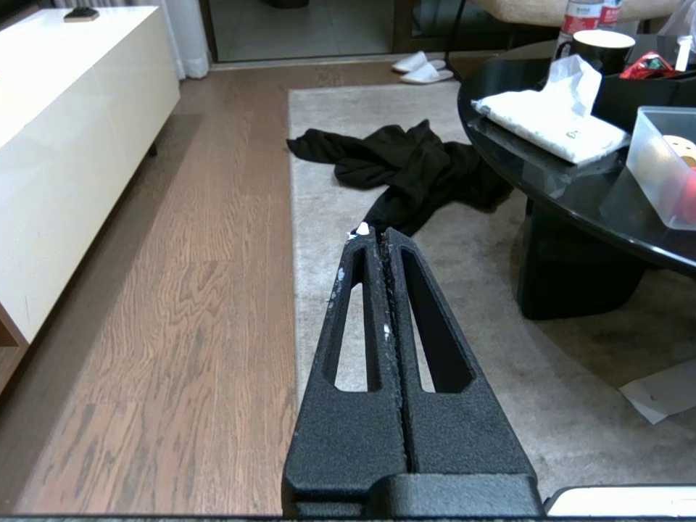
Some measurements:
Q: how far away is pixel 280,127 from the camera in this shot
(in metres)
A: Maybe 1.704 m.
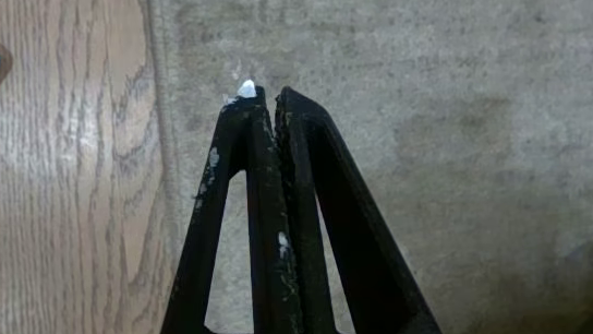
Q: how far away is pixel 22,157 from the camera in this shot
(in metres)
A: Maybe 0.546 m.
